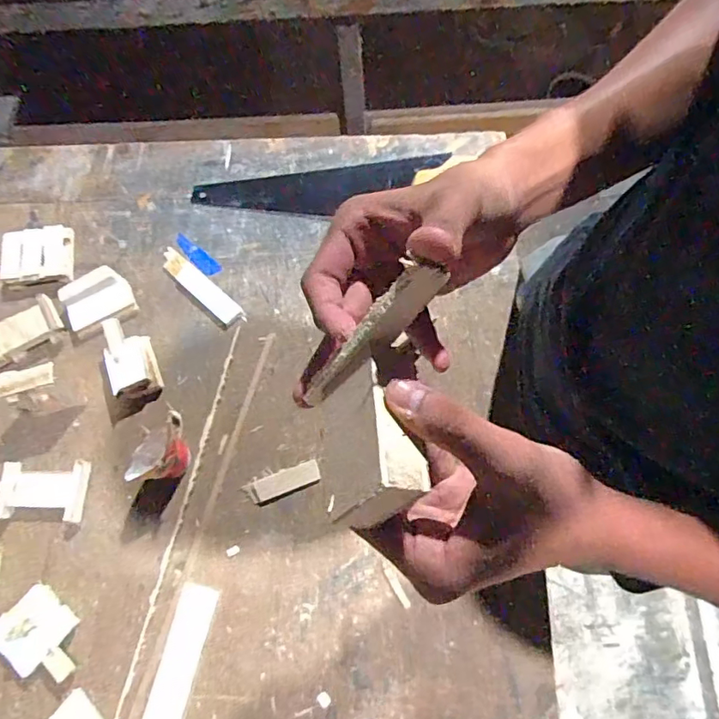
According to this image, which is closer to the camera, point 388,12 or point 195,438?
point 195,438

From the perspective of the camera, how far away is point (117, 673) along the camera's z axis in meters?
0.572

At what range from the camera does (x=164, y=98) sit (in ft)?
4.492

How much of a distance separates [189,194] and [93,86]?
909mm

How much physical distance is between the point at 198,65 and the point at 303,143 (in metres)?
0.698

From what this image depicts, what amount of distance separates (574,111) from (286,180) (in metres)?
0.479

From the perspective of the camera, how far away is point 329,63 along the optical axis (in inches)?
48.95

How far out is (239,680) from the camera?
0.569m

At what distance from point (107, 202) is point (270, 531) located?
492 mm

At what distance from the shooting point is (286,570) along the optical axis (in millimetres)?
596

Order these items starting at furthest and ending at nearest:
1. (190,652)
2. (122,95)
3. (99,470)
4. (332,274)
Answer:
(122,95) → (99,470) → (190,652) → (332,274)

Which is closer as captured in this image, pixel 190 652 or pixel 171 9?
pixel 190 652

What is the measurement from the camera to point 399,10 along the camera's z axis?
3.649ft

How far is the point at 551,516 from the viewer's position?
0.763ft

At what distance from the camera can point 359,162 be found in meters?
0.718

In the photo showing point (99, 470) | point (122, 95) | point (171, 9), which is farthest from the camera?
point (122, 95)

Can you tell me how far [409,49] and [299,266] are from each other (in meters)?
0.843

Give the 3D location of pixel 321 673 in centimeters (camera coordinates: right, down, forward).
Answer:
(-4.0, 33.0, 56.7)

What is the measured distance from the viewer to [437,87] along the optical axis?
4.616 ft

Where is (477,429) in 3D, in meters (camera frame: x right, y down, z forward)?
(0.050, 0.030, 0.231)

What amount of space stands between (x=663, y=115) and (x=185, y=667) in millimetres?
645

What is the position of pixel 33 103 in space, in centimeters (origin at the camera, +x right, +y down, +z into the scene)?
(-87.2, -68.6, 144.3)
